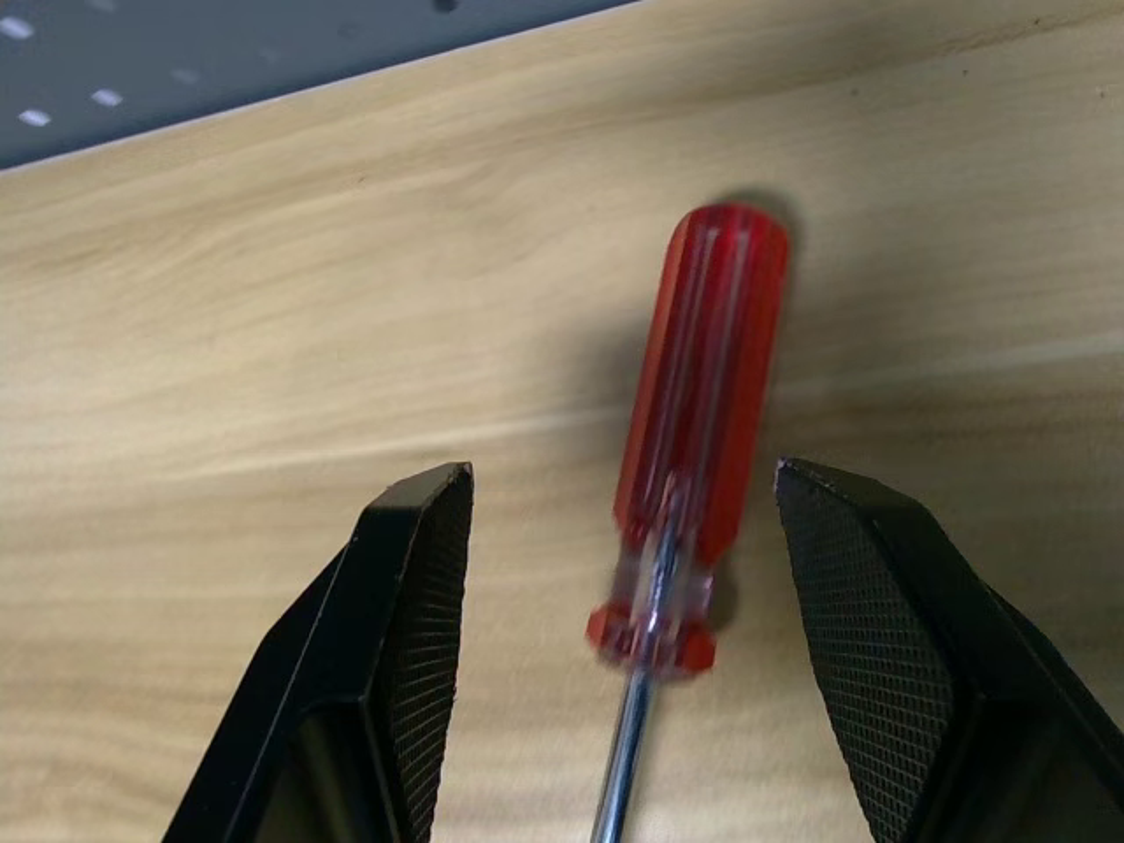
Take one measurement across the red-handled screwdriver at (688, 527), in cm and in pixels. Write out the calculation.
Physical size ~ 2.2 cm
Edges: (616, 513), (735, 536)
Apparent size = sqrt((735 - 616)**2 + (536 - 513)**2) = 121 px
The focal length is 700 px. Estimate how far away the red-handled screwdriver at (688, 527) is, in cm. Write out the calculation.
Distance = focal length * physical size / apparent size = 700 * 2.2 / 121 = 12.7 cm
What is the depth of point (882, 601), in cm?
7.0
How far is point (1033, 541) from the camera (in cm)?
12.0
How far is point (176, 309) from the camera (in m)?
0.188
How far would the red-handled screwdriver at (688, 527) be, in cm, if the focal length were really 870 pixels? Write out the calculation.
Distance = focal length * physical size / apparent size = 870 * 2.2 / 121 = 15.8 cm
